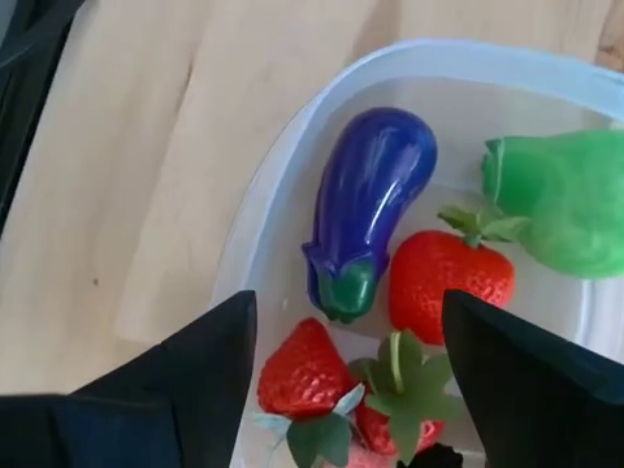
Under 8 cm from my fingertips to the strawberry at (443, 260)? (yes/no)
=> Yes.
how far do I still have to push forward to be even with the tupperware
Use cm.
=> 8.6
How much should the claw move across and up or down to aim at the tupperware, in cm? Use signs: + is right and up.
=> (5.9, 5.1)
